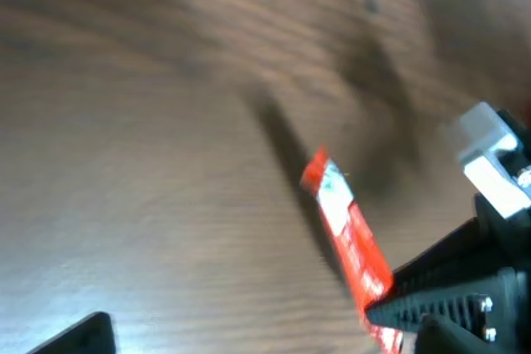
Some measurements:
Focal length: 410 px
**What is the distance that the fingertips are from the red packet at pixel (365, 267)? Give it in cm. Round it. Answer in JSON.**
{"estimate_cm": 14}

